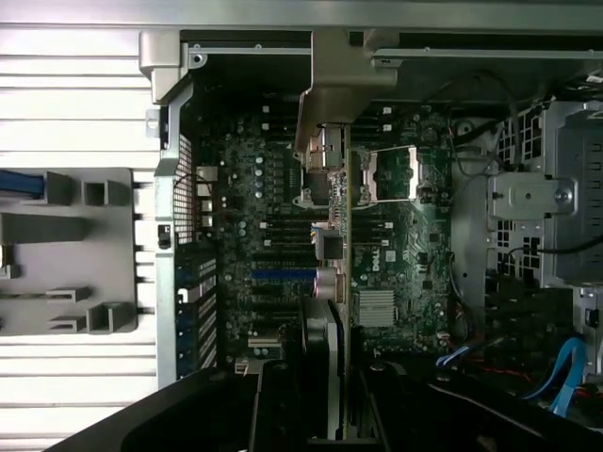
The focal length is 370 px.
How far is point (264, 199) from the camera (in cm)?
45.2
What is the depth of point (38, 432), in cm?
47.4
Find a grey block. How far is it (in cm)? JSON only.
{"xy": [20, 228], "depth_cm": 34.9}
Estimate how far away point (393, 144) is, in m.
0.453
